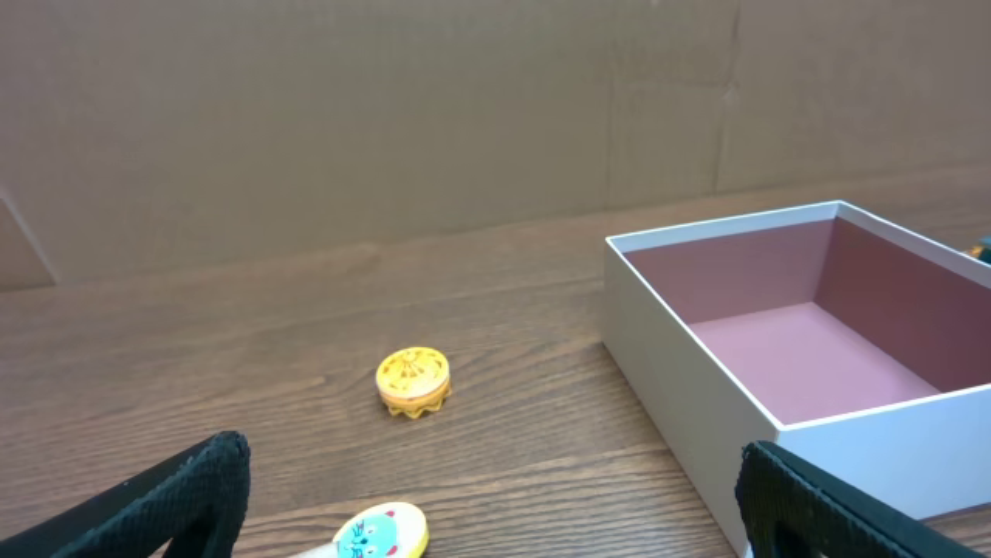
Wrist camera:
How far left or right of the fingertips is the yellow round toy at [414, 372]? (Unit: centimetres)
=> left: 5.7
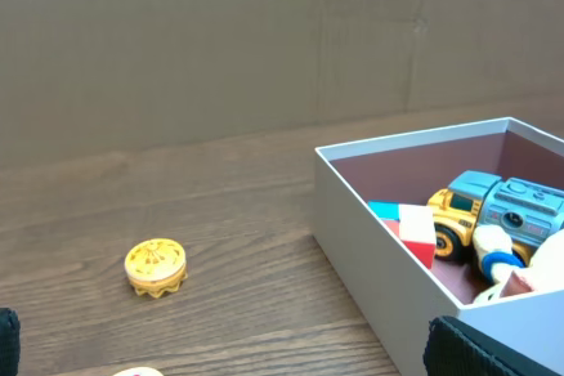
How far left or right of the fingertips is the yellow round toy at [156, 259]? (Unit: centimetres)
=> left: 5.7
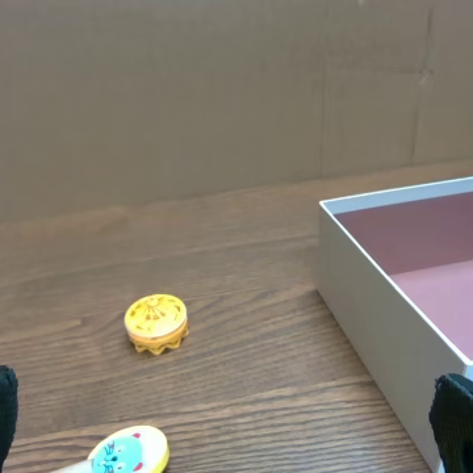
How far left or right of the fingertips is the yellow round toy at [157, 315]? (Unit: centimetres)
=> left: 5.7
